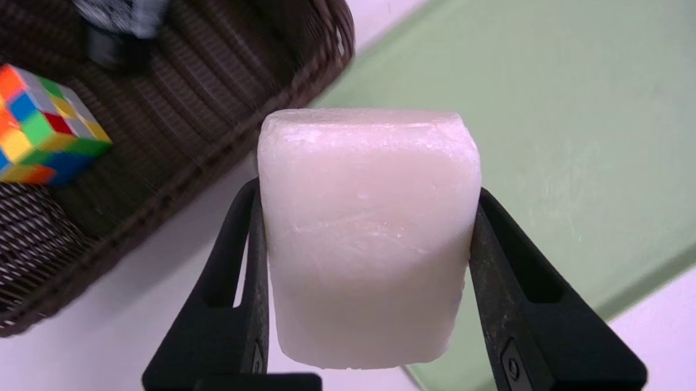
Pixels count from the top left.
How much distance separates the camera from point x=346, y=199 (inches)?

4.2 inches

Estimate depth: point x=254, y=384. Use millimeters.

65 millimeters

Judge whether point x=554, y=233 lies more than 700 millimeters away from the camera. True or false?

false

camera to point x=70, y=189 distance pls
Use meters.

0.306 meters

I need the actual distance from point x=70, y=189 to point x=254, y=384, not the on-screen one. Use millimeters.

326 millimeters

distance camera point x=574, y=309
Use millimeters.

83 millimeters

